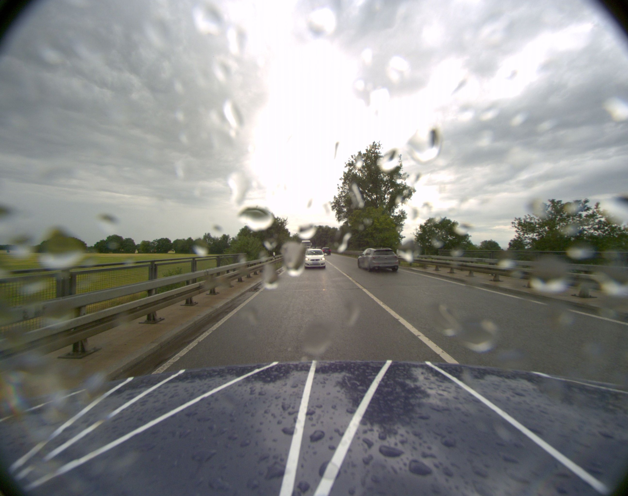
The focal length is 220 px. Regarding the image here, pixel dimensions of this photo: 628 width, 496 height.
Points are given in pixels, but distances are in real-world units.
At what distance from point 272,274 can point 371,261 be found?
20.2 ft

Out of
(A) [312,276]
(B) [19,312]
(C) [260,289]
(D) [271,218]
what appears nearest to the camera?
(C) [260,289]

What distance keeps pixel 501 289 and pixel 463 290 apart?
1098 millimetres

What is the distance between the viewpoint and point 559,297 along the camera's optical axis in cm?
641

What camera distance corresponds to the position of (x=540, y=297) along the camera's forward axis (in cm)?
649

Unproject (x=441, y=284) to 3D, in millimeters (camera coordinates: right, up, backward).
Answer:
(5525, -1467, -9621)

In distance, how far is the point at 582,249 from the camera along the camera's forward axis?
22.0m

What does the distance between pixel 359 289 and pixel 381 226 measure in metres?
31.4

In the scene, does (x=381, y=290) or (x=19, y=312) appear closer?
(x=381, y=290)

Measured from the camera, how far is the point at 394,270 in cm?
1130

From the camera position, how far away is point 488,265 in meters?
8.60

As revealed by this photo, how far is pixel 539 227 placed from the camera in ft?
79.4

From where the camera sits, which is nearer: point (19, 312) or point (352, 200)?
point (19, 312)

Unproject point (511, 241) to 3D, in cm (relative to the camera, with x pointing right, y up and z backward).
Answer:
(2517, 111, -2830)

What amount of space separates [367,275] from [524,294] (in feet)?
23.7

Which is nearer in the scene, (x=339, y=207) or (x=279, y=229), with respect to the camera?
(x=279, y=229)

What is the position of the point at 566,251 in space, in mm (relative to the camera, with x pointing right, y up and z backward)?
(26109, -130, -22926)

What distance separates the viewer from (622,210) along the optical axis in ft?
72.4

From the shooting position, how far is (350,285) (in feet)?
33.0

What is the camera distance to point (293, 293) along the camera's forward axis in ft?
26.7

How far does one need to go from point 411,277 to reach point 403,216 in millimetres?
47583

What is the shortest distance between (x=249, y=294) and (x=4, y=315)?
2283 centimetres

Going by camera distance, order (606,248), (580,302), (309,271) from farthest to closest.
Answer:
1. (606,248)
2. (309,271)
3. (580,302)
